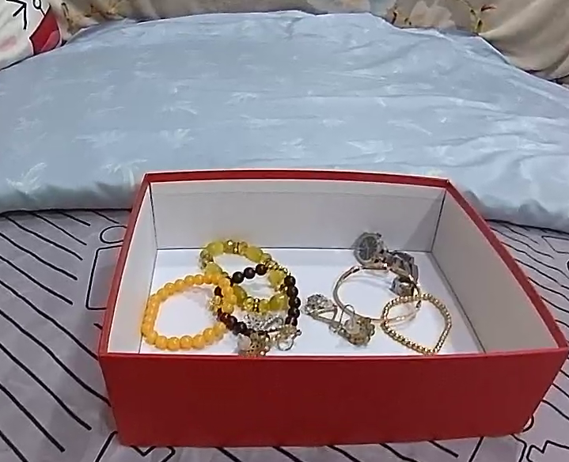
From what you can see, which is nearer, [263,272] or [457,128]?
[263,272]

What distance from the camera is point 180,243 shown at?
1.196 feet

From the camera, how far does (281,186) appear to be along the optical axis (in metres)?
0.353

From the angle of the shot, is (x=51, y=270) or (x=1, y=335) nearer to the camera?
(x=1, y=335)

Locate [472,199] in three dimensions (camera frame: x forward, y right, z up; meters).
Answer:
(0.431, 0.176, 0.036)

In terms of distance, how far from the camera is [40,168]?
1.322 feet

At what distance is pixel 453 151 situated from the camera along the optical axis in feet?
1.636

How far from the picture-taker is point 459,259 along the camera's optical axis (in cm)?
34.5

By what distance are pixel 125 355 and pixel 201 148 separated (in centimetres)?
29.2

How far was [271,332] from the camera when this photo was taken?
290 millimetres

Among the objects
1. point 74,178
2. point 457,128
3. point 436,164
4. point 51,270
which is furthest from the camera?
point 457,128

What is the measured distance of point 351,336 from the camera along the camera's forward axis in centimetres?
29.4

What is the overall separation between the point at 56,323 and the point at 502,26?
4.032 ft

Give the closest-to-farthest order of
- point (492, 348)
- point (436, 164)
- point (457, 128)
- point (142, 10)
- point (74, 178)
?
point (492, 348), point (74, 178), point (436, 164), point (457, 128), point (142, 10)

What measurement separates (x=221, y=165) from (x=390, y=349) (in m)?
0.213

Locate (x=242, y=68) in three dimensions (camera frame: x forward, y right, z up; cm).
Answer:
(72.6, -5.3, 25.3)

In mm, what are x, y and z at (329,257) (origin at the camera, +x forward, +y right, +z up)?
(372, 34, -19)

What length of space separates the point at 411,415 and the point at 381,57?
0.800 m

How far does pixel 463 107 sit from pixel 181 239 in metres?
0.508

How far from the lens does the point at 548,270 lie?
394 mm

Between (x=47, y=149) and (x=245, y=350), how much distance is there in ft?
1.000

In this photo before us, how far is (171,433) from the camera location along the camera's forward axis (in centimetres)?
21.1

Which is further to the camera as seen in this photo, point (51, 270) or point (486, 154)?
point (486, 154)
